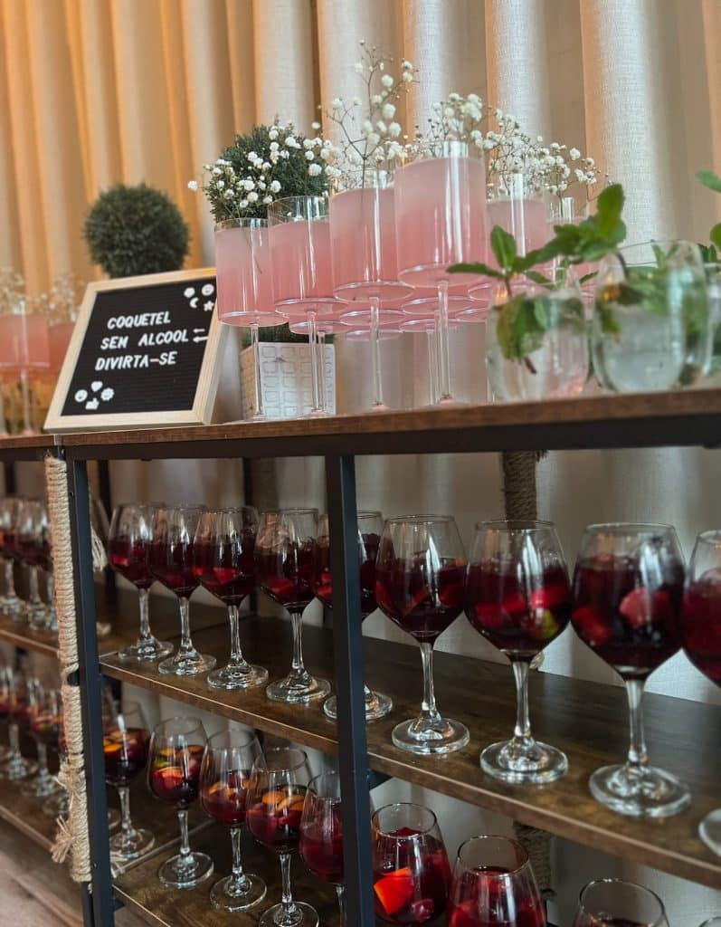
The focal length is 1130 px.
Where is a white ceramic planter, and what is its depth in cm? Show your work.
Pixel: (286, 379)
Edge pixels: (241, 379), (335, 380)
Size in the image = sqrt((335 - 241)**2 + (380 - 379)**2) = 94 px
Actual size ~ 9.9 cm
Distance = focal length * actual size / size in the image = 1130 * 9.9 / 94 = 119.0 cm
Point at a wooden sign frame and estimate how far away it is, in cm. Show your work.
Pixel: (137, 417)
Edge pixels: (44, 428), (215, 313)
Size in the image = sqrt((215 - 44)**2 + (428 - 313)**2) = 206 px
Actual size ~ 23.7 cm
Distance = focal length * actual size / size in the image = 1130 * 23.7 / 206 = 130.0 cm
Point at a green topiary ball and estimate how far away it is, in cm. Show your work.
Pixel: (137, 232)
Edge pixels: (85, 220), (187, 243)
Size in the image = sqrt((187 - 85)**2 + (243 - 220)**2) = 105 px
Actual size ~ 13.7 cm
Distance = focal length * actual size / size in the image = 1130 * 13.7 / 105 = 147.4 cm
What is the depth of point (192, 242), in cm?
155.7
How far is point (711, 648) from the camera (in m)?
0.82
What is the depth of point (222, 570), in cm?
116.2
